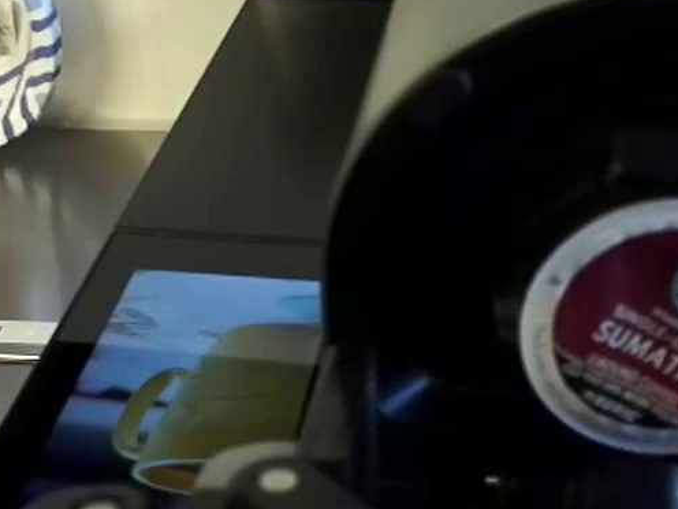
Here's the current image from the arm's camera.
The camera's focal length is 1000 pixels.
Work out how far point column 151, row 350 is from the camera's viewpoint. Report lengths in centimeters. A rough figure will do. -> 26 centimeters
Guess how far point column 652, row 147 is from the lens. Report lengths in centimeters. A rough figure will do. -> 15 centimeters
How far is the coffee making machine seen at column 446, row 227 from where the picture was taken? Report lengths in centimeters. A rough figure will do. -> 17 centimeters
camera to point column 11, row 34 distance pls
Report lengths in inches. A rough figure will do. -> 19 inches
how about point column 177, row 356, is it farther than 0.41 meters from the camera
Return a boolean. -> false
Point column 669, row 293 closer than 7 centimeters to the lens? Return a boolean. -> false
